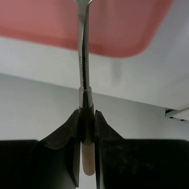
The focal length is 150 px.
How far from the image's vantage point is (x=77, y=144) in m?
0.098

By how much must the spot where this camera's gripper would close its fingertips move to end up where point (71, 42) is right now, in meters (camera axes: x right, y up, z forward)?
(-0.023, 0.082, 0.037)

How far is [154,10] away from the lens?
115mm

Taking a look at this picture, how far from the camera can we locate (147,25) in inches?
5.13

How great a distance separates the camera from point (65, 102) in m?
0.415

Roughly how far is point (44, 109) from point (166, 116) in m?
0.321

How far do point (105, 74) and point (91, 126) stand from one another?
14.4cm

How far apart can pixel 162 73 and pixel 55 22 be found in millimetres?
147

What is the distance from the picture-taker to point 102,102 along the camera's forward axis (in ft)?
1.324

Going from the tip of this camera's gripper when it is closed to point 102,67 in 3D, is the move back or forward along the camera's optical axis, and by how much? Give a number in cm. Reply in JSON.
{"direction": "forward", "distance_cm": 8.4}

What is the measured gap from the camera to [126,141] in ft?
0.111

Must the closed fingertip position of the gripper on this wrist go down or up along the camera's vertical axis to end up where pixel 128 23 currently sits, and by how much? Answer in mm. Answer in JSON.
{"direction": "up", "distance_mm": 81}

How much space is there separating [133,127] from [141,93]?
13.6cm

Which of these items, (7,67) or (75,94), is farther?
(75,94)

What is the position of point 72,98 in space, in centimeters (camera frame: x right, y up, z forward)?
(-6.0, -1.0, 41.7)

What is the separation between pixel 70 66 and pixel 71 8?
12.8 cm

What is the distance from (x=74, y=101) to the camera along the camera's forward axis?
0.416 m

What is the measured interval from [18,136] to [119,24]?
0.374m

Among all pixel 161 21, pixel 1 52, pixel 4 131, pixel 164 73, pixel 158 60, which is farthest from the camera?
pixel 4 131

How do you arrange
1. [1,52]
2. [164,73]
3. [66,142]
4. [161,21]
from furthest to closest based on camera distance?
[1,52] → [164,73] → [161,21] → [66,142]

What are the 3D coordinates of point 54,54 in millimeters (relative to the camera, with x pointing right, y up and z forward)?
(-60, 60, 232)

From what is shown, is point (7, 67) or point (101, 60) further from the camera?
point (7, 67)

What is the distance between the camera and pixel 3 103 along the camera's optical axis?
15.80 inches

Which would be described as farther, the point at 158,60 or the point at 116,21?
the point at 158,60

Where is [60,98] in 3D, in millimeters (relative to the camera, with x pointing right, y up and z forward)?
(-90, -10, 415)

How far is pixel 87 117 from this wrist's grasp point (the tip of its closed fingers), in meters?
0.029

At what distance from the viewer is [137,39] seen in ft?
0.496
